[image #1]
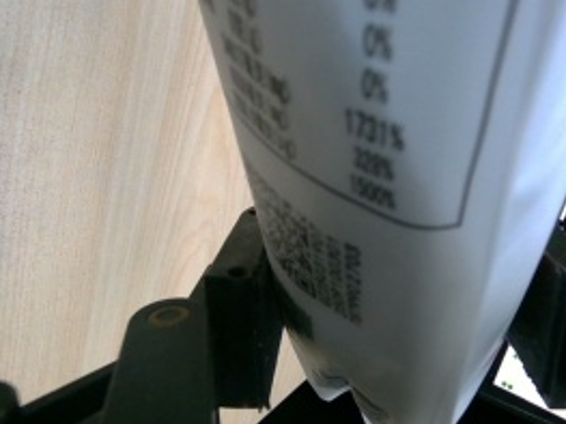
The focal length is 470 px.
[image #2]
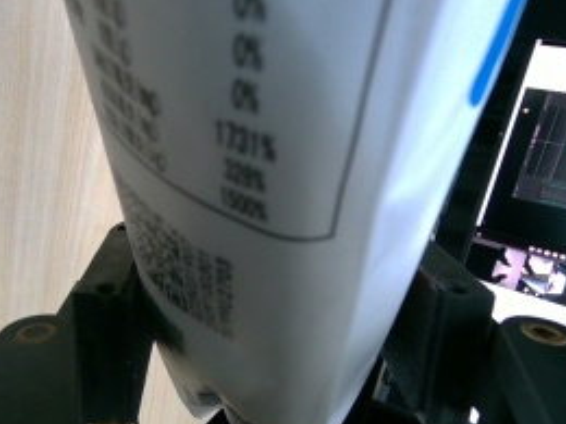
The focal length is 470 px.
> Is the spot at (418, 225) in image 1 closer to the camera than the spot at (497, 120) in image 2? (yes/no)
Yes
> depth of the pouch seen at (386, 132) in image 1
45 millimeters
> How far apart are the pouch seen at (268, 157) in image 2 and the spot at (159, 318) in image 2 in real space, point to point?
44 millimeters
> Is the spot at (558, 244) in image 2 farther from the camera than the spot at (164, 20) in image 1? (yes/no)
Yes
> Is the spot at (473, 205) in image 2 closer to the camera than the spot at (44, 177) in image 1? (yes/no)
No
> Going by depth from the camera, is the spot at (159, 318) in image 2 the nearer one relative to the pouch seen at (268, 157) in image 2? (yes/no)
No
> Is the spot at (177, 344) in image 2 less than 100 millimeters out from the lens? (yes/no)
Yes
